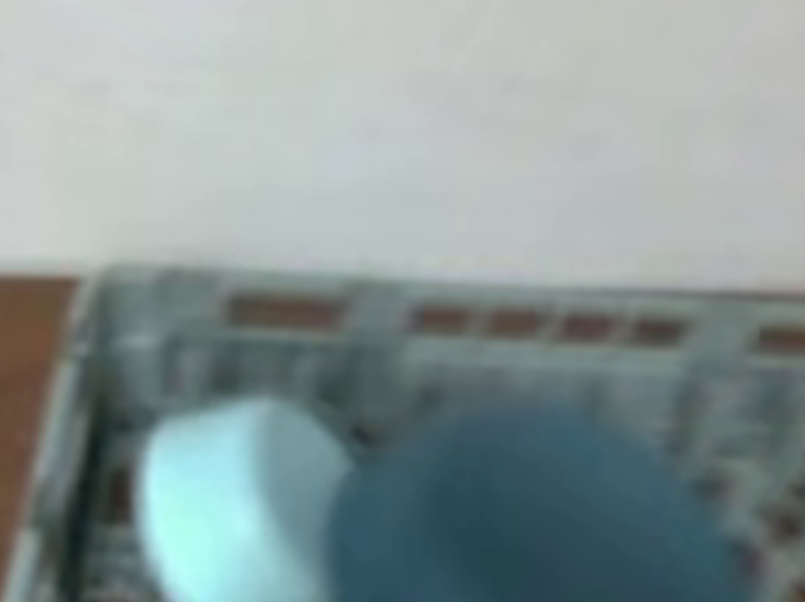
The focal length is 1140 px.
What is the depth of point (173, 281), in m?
0.571
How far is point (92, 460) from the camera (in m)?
0.562
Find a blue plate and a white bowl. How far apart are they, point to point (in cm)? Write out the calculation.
Blue plate: at (537, 568), depth: about 45.6 cm
White bowl: at (250, 463), depth: about 46.7 cm
Offset in the image plane: about 12.3 cm
Depth offset = 46.7 - 45.6 = 1.1 cm
Distance = sqrt(offset in the image plane^2 + depth offset^2) = sqrt(12.3^2 + 1.1^2) = 12.3 cm
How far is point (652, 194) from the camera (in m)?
0.714
